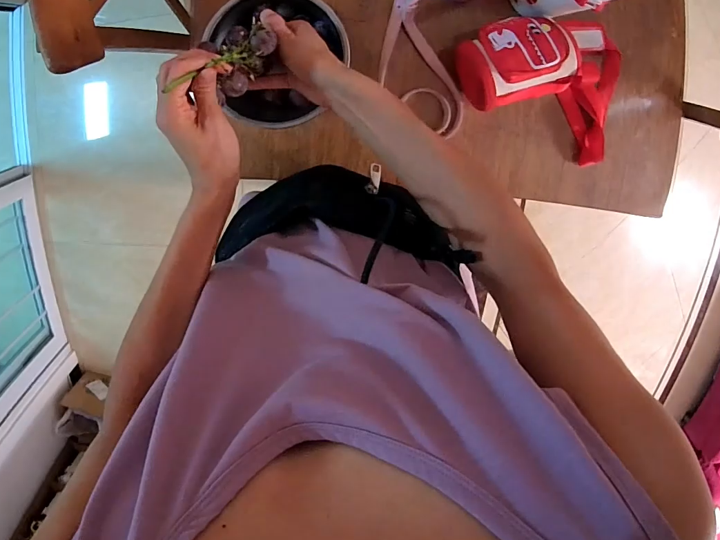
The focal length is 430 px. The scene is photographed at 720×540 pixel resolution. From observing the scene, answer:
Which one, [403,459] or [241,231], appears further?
[241,231]

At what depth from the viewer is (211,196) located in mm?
334

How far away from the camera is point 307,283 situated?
13.55 inches

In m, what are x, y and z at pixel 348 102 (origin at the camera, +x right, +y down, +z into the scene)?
(-0.007, -0.150, 0.362)

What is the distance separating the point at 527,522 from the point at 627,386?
0.329ft

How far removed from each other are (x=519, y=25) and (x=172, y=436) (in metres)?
0.534

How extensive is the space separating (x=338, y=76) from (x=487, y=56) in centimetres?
20.7

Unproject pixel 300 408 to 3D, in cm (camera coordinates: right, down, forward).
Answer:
(-3.1, 7.6, 22.2)

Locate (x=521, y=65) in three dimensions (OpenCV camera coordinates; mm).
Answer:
(197, -236, 435)

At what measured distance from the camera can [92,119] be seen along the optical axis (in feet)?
8.725

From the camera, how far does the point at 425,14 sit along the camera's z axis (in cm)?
48.8

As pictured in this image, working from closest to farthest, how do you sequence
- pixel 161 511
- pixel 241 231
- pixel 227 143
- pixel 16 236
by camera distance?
pixel 161 511
pixel 227 143
pixel 241 231
pixel 16 236

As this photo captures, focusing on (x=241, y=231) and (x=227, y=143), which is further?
(x=241, y=231)

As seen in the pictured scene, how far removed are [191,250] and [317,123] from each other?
0.952 feet

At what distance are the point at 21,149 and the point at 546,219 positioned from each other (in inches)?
72.88

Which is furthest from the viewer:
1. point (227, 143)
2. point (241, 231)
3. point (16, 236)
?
point (16, 236)

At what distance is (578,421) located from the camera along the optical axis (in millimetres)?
181

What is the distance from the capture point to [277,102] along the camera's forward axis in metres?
0.503

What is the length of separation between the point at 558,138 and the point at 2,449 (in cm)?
169.3

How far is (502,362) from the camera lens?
22.8 cm

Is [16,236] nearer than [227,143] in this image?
No

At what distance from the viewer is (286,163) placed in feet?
1.856

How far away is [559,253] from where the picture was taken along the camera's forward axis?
1395 millimetres
